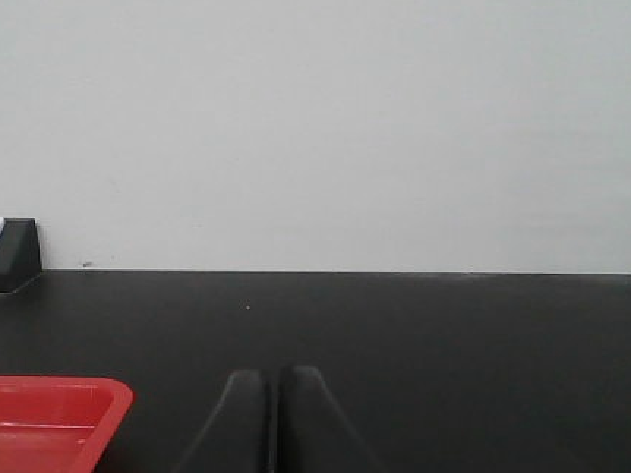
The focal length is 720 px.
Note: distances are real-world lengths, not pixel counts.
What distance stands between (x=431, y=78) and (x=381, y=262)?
224mm

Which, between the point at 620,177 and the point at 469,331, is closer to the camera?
the point at 469,331

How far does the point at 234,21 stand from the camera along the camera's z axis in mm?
809

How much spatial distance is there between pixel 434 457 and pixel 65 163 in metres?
0.584

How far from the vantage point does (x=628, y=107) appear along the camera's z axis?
0.827 m

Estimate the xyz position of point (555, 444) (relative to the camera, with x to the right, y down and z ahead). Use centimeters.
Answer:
(16.5, 14.4, 51.9)

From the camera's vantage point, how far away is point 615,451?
511mm

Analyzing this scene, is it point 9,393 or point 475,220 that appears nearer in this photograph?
point 9,393

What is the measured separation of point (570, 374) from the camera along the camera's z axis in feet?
2.045

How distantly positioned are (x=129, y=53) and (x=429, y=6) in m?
0.337

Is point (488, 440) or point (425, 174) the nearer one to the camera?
point (488, 440)

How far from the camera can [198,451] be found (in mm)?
89

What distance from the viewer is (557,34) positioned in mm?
803

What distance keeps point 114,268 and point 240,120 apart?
249 mm

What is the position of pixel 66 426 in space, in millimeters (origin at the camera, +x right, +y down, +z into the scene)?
(-183, 140, 527)

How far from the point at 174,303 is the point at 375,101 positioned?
1.048ft

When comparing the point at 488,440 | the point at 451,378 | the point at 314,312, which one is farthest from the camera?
the point at 314,312

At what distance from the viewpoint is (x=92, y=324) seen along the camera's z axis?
731mm

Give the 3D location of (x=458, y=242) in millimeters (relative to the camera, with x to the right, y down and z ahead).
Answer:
(170, 7, 879)

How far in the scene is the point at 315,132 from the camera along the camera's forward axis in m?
0.846

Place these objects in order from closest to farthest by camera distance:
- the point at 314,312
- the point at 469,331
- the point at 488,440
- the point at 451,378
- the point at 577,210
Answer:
the point at 488,440 → the point at 451,378 → the point at 469,331 → the point at 314,312 → the point at 577,210

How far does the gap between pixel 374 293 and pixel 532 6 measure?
0.349 metres

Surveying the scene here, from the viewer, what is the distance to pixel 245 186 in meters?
0.869
